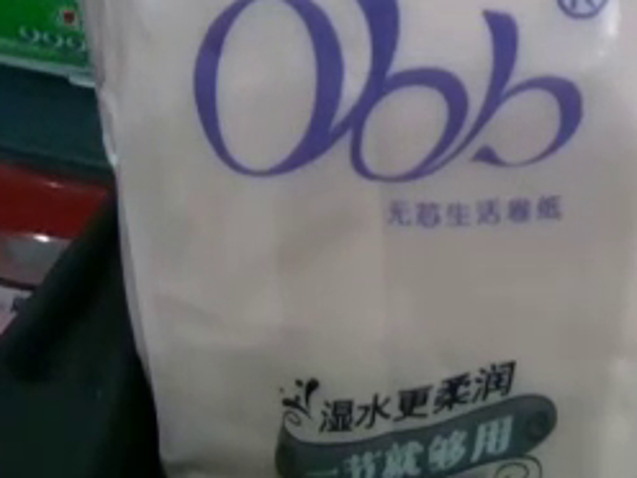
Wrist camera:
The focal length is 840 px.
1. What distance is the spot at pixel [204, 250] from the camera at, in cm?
~7.7 centimeters
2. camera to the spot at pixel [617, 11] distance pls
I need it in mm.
~66 millimeters
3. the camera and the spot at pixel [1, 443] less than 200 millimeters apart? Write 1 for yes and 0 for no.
1
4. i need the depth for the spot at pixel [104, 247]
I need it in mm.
~102 millimeters
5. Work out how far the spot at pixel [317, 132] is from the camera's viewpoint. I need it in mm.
~70 millimeters
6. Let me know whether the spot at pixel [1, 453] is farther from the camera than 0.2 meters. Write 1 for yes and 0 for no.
0
